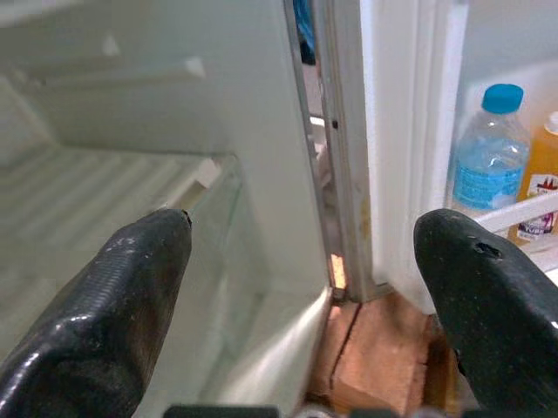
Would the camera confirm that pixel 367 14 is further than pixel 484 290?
Yes

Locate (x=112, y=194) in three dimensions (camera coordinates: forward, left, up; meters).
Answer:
(0.320, 0.151, 0.011)

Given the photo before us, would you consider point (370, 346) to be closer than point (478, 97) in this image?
No

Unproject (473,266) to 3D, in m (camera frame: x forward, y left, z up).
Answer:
(0.073, -0.040, -0.012)

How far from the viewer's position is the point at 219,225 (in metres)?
0.377

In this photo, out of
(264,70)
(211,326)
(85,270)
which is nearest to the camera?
(85,270)

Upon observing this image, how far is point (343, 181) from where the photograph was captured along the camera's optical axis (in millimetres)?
364

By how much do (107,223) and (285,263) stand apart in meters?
0.242

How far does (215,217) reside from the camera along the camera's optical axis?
36.7 cm

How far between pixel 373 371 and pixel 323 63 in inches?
14.30

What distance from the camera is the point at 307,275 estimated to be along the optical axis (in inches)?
18.77

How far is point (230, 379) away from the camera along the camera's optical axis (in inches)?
15.74

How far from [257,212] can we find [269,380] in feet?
0.620

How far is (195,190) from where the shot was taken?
33.5cm

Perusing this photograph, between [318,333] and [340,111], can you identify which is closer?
[340,111]

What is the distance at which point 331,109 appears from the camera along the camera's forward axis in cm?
31.2

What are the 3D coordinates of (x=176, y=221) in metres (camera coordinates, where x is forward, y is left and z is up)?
(0.091, 0.026, -0.004)

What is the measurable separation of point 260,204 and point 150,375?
1.105ft

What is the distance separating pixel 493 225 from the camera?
1.069 feet

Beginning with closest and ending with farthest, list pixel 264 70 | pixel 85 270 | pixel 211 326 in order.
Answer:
pixel 85 270
pixel 264 70
pixel 211 326

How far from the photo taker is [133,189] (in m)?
0.321

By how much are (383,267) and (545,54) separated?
262 millimetres

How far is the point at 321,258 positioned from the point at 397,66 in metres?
0.262
